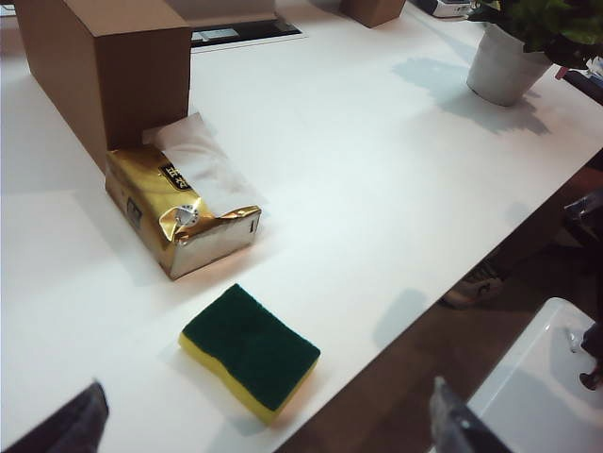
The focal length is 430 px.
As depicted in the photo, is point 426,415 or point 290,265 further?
point 426,415

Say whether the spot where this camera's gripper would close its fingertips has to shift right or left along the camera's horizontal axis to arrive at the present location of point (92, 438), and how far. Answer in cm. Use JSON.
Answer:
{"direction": "left", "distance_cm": 3.5}

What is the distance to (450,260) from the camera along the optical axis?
0.547 metres

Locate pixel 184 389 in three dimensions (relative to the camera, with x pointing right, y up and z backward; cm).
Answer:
(-10.3, -13.2, -35.2)

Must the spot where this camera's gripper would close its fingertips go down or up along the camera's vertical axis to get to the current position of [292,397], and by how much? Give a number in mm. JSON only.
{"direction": "down", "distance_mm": 109}

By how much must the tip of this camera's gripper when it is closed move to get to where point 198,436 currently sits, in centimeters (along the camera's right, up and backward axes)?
(-7.7, -12.3, -23.7)

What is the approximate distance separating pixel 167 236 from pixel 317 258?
0.171 m

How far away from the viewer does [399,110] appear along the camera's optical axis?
0.775 m

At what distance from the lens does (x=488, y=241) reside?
0.593 metres

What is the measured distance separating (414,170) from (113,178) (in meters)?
0.427

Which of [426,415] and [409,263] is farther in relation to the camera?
[426,415]

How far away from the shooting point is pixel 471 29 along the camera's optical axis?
1.210m

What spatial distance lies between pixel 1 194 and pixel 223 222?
0.745 ft

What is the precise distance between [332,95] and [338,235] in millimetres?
327

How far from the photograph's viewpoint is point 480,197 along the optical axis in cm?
66.2

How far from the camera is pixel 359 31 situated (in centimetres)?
97.3

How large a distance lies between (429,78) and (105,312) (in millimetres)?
785

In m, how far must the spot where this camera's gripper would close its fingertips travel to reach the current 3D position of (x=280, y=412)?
0.289

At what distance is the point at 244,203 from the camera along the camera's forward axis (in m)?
0.439

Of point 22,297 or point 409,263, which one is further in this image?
point 409,263

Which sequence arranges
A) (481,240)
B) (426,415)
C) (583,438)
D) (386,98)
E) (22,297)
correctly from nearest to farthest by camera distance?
(22,297), (583,438), (481,240), (386,98), (426,415)

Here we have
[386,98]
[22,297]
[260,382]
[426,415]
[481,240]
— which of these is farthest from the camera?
[426,415]

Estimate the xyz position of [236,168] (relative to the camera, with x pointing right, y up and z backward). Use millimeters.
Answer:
(-82, 66, -477)

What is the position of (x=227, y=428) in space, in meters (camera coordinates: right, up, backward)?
(-0.065, -0.160, -0.342)

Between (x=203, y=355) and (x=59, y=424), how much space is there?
0.944ft

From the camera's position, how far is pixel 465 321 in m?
1.498

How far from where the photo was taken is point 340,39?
91.5 centimetres
